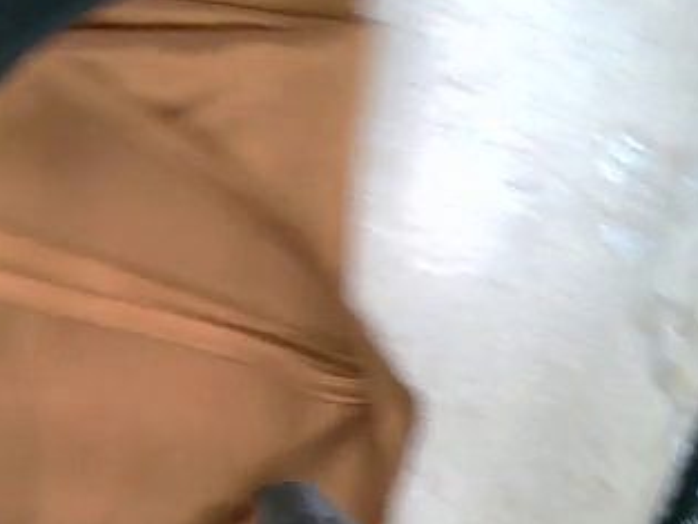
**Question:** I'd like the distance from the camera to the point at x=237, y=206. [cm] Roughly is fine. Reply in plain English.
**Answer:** In camera coordinates, the point at x=237, y=206 has a depth of 25 centimetres.

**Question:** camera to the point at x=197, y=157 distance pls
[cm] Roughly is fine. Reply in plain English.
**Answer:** Measured from the camera, the point at x=197, y=157 is 25 centimetres away.

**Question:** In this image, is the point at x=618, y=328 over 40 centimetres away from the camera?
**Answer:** Nope

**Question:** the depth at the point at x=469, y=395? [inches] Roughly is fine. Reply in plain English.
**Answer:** The distance from the camera to the point at x=469, y=395 is 11 inches.

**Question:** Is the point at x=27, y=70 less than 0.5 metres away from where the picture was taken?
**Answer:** Yep

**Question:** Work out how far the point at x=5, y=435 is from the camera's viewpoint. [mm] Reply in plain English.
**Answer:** The z-distance from the camera to the point at x=5, y=435 is 234 millimetres.

